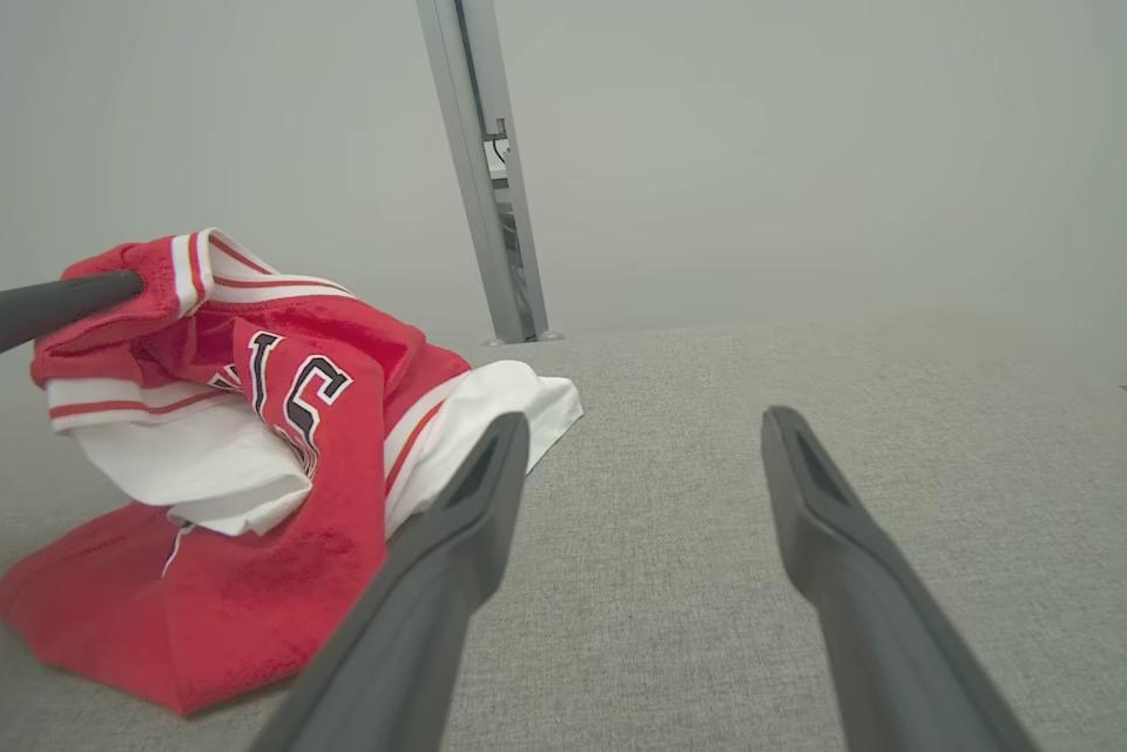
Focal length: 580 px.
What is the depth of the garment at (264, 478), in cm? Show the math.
Physical size ~ 18.1 cm
Opposite edges: (167, 705), (345, 290)
Size in pixels = sqrt((345 - 167)**2 + (705 - 290)**2) = 452 px
Distance from the camera = focal length * physical size / size in pixels = 580 * 18.1 / 452 = 23.2 cm
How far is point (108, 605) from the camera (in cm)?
21.9
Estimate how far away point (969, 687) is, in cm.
5.7
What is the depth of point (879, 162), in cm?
64.4
